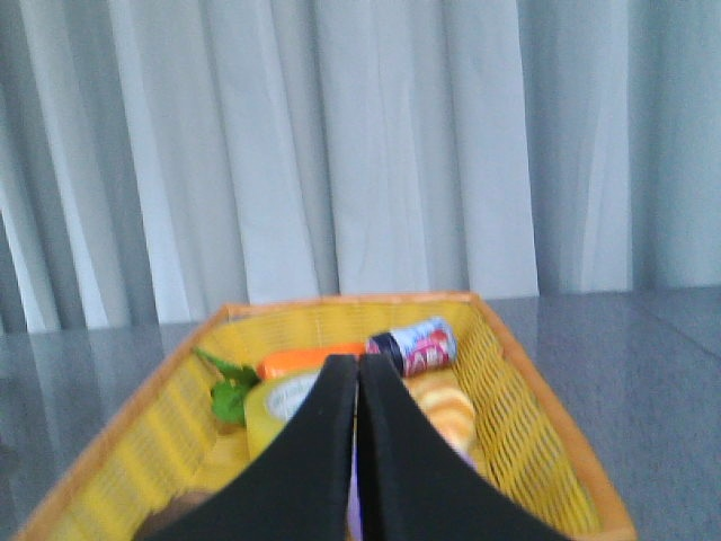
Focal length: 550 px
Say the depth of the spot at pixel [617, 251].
Approximately 75.5cm.
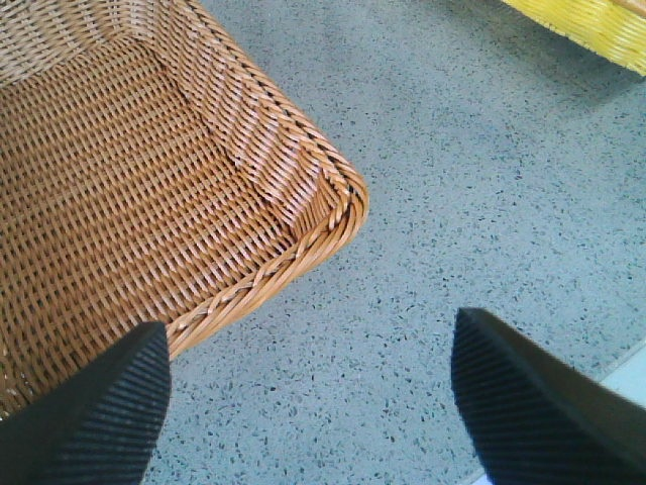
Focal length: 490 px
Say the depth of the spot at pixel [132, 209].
Approximately 32.7cm.
